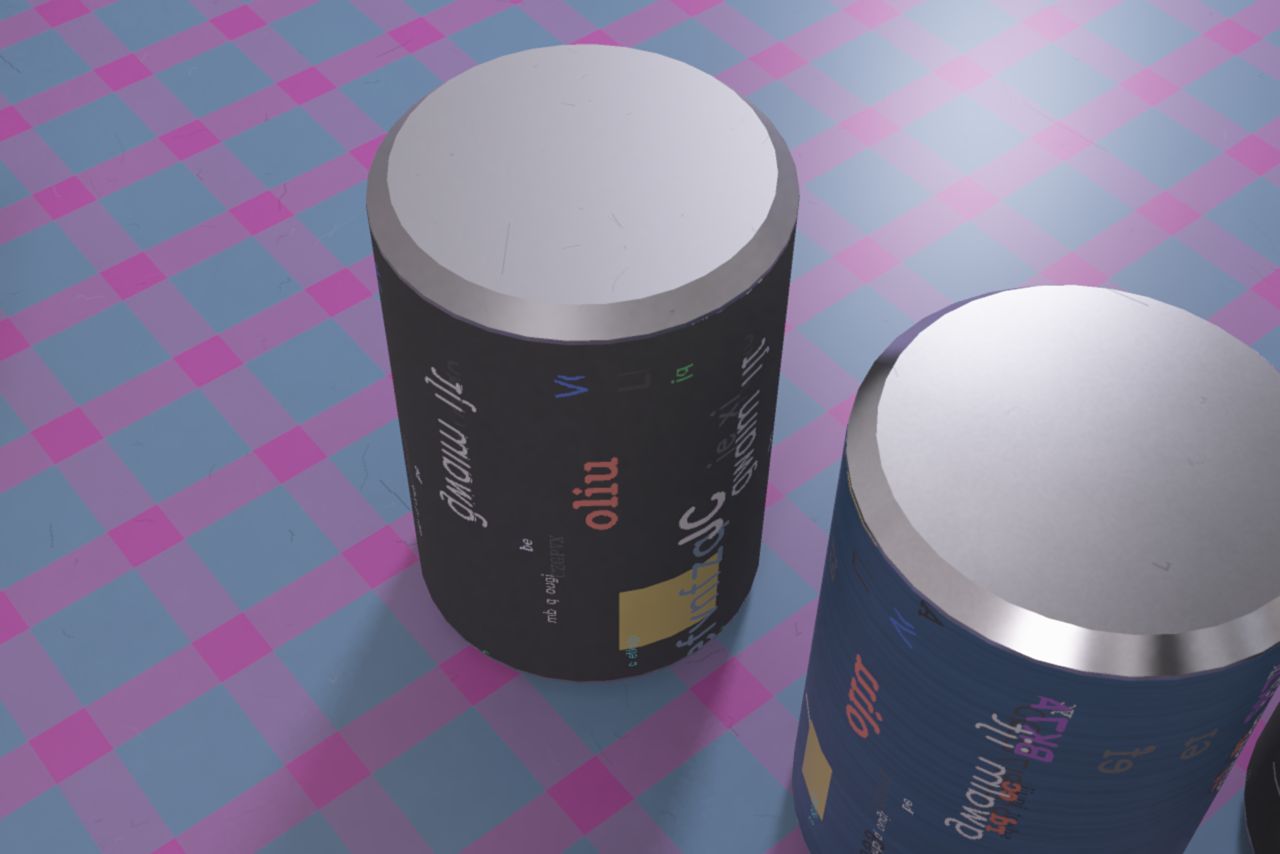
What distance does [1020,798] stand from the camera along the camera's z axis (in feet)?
0.84

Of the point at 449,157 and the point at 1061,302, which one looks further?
the point at 449,157

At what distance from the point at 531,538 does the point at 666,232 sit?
65 millimetres

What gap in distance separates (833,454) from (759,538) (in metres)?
0.05

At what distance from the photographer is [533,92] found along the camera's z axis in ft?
0.98

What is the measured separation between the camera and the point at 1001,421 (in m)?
0.25

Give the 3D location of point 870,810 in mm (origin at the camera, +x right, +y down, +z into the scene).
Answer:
(39, 64, 284)

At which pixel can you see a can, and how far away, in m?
(585, 350), 0.268 m

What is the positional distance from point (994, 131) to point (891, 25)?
5.3 centimetres

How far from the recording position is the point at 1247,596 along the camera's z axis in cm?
23.1

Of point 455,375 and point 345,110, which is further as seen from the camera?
point 345,110

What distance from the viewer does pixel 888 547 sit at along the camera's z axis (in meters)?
0.24

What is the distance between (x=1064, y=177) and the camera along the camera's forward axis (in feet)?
1.48

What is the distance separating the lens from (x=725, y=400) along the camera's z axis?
291 millimetres

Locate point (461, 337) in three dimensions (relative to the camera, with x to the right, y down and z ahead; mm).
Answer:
(-29, -14, 273)

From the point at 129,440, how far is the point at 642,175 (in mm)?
163

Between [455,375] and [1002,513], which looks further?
[455,375]

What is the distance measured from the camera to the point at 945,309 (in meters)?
0.27
